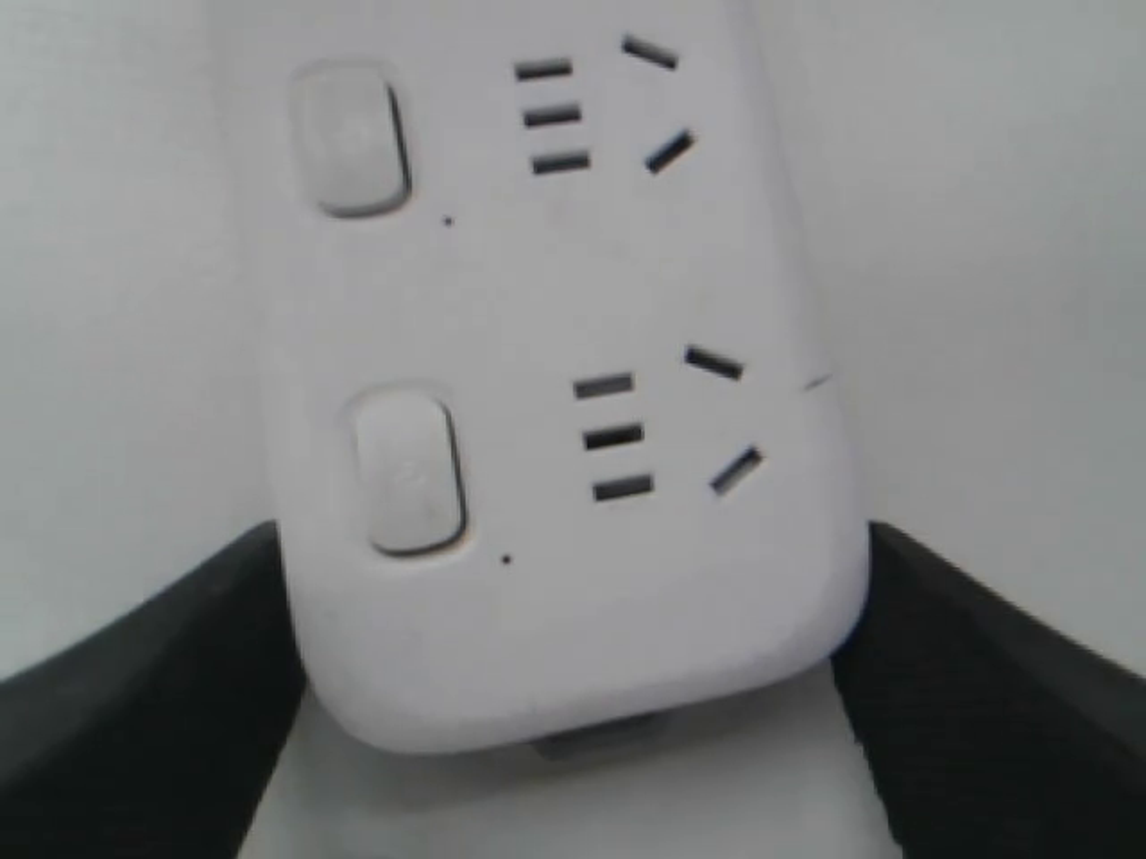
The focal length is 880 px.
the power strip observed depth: 4.2 inches
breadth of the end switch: 0.4 inches
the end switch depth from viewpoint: 4.0 inches
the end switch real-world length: 0.8 inches
